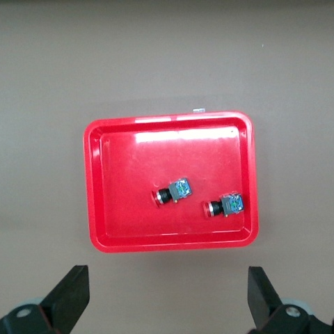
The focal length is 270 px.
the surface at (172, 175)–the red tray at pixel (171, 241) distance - 5.2 inches
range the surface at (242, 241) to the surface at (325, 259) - 7.2 inches
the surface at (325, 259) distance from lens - 20.5 inches
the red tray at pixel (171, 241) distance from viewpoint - 21.1 inches
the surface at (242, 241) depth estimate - 20.2 inches
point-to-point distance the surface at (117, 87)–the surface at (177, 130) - 6.0 inches
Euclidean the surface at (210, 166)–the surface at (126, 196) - 7.3 inches
